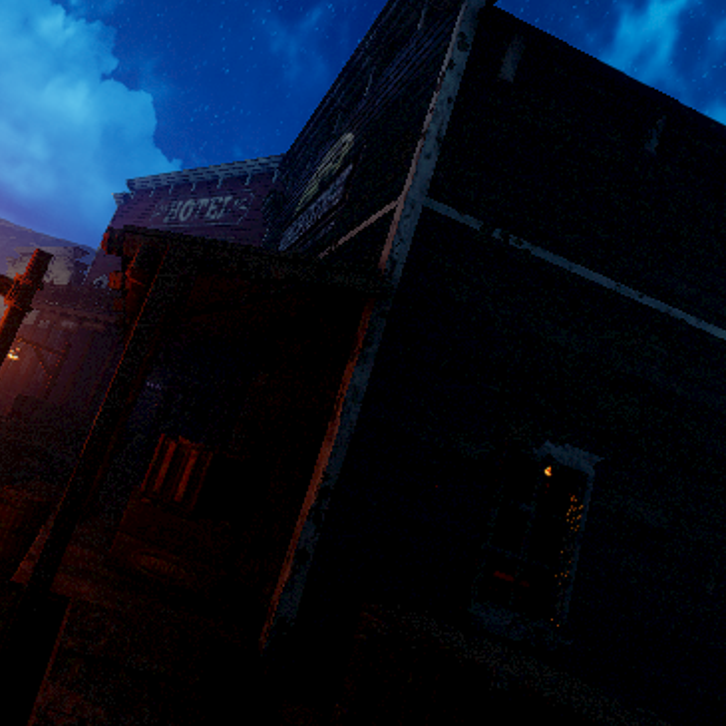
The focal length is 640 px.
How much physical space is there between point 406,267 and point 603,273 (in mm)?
2130

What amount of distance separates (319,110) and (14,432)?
975 cm

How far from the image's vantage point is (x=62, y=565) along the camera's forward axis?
538 cm

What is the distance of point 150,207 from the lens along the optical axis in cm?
2964

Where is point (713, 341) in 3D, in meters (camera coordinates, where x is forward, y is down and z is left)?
(7.01, -0.29, -3.55)

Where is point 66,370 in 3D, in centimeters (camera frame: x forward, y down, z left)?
(2904, 29, 1404)

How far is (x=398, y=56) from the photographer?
8.48m

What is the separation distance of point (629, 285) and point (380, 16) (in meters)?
5.47

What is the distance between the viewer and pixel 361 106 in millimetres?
9796

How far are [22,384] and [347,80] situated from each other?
2079 cm

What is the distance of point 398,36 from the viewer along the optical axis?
8.66 metres

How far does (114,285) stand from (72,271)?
95.0 feet

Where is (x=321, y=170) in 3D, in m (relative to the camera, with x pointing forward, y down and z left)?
(11.24, -3.57, 0.80)

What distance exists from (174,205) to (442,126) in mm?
24733

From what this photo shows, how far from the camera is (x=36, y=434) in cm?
1707

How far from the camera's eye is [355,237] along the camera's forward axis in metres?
7.17

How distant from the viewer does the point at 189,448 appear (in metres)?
6.40

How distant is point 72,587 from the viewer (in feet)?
16.4
